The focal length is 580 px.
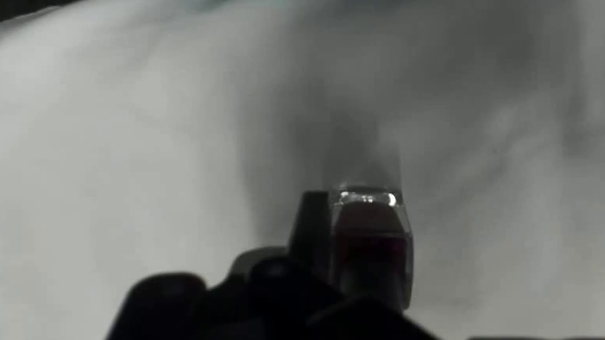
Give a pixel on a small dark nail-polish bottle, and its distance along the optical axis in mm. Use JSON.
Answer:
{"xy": [375, 245], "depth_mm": 174}

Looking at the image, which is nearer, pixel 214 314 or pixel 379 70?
pixel 214 314

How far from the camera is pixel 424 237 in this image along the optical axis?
0.222 metres

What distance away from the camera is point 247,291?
116 mm

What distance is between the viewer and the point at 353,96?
0.209 meters

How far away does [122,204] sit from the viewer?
8.99 inches

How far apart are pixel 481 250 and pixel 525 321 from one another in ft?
0.120

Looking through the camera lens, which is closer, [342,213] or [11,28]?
[342,213]

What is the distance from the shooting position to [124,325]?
10.4 centimetres

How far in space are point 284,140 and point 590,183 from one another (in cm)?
11.8

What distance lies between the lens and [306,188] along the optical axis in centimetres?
22.0

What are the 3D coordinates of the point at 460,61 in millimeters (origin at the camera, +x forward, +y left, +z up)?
(202, -57, 39)

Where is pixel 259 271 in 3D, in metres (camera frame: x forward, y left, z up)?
(0.117, 0.008, -0.020)

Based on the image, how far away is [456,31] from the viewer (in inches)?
7.84

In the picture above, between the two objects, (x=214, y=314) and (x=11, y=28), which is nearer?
(x=214, y=314)

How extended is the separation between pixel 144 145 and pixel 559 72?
155 millimetres

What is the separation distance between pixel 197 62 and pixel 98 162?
0.053 m

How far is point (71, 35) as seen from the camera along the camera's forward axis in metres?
0.215
